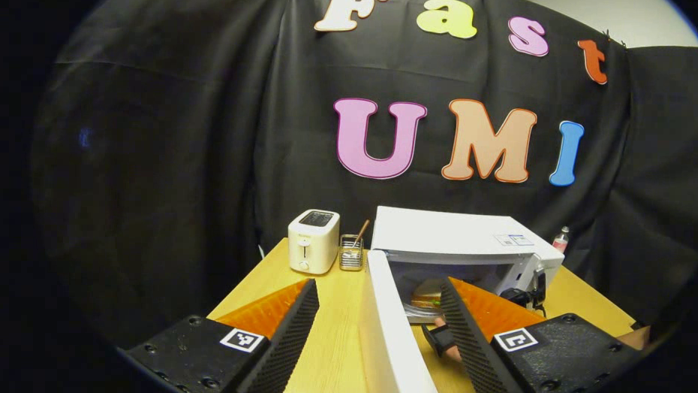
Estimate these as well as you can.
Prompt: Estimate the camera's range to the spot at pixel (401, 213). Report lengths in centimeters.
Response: 60.0 centimeters

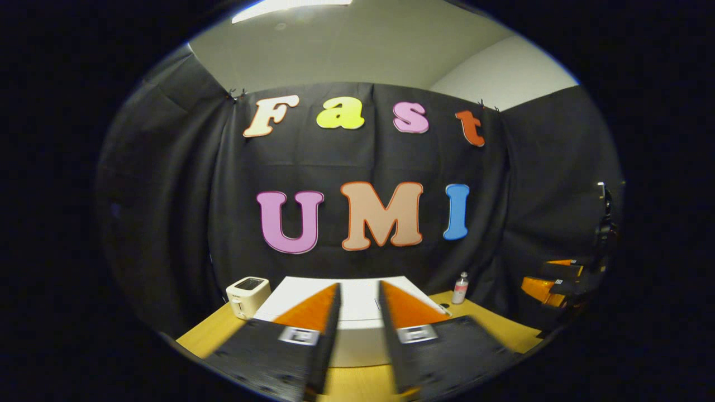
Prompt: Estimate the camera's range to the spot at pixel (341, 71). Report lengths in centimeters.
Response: 118.9 centimeters

